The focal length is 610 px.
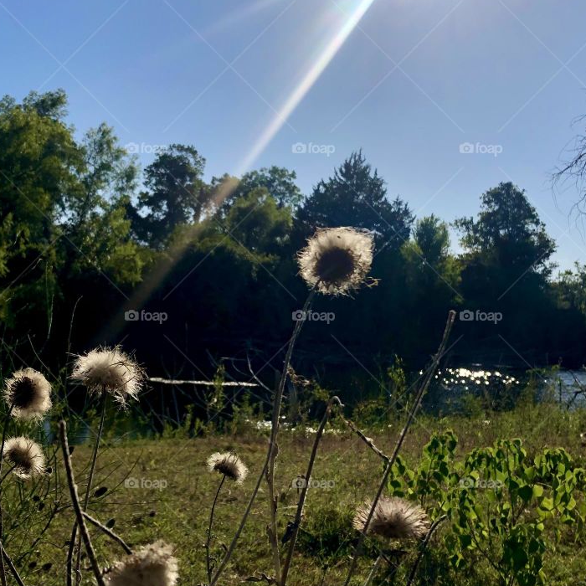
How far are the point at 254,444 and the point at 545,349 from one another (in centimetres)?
3018

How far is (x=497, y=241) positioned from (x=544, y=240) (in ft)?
10.5

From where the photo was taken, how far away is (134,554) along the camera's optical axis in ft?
2.84

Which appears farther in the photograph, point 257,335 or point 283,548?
point 257,335

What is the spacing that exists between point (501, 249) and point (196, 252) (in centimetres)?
2246

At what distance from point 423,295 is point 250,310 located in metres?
9.47

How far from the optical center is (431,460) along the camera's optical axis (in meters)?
3.78

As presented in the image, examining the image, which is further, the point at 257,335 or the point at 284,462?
the point at 257,335

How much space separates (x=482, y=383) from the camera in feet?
37.0

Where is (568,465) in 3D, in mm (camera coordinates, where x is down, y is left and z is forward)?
(1015, -1629, 3578)

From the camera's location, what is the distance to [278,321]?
29882mm

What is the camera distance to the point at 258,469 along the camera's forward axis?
6854mm

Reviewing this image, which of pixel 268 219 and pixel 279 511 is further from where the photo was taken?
pixel 268 219

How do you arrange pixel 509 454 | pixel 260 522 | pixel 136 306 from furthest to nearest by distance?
pixel 136 306
pixel 260 522
pixel 509 454

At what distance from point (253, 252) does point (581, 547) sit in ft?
96.1

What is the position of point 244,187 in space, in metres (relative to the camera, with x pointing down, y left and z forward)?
(-9.54, 4.36, 55.56)

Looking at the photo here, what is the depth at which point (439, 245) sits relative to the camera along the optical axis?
37914 mm

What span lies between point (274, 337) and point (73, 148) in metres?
13.2

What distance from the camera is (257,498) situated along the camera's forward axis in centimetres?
533

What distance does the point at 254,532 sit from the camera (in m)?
4.55

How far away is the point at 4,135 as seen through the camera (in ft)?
82.1

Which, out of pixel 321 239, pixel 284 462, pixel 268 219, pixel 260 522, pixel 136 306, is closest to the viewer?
pixel 321 239

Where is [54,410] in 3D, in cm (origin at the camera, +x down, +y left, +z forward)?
(61, 123, 316)
